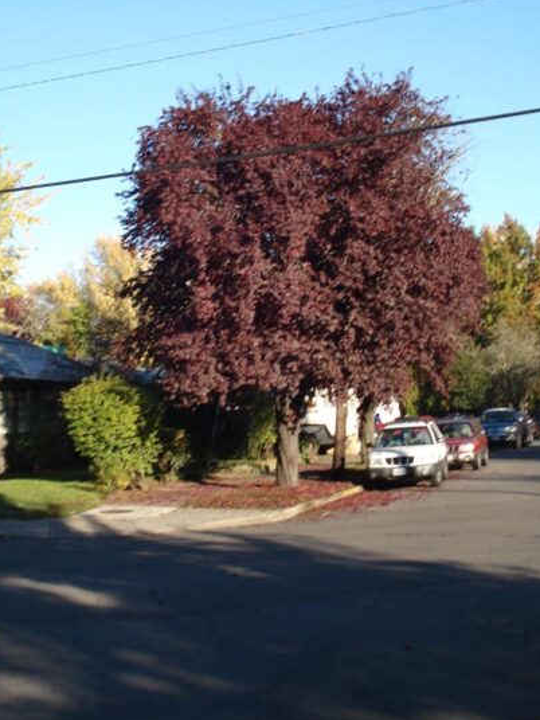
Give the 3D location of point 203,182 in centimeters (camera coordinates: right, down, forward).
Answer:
(-139, -372, 2356)

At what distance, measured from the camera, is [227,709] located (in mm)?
7413

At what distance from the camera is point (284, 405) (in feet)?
85.6

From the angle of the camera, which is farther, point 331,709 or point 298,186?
point 298,186

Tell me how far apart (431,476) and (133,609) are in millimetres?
16931

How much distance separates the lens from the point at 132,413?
24.8 m

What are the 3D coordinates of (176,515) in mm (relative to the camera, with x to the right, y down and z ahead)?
(-1753, 2911, 21355)

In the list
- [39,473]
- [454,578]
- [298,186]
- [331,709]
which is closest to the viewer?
[331,709]

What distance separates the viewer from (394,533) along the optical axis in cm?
1742

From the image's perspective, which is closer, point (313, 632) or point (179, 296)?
point (313, 632)

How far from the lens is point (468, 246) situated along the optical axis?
86.0 ft

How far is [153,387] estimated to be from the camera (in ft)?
88.5

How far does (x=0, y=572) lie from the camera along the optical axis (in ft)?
46.3

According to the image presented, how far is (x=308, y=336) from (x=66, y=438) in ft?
40.9

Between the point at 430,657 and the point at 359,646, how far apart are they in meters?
0.67

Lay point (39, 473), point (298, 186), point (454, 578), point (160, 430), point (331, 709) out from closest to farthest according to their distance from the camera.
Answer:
point (331, 709) < point (454, 578) < point (298, 186) < point (160, 430) < point (39, 473)

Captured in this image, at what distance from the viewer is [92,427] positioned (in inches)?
978

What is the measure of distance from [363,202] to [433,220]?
210 centimetres

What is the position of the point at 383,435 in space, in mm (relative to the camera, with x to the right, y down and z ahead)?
(2845, 1899, 28434)

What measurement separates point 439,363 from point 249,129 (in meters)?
7.64

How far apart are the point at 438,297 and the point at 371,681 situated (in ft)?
56.2

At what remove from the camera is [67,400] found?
24930mm

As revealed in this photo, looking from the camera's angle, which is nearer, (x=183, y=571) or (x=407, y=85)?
(x=183, y=571)
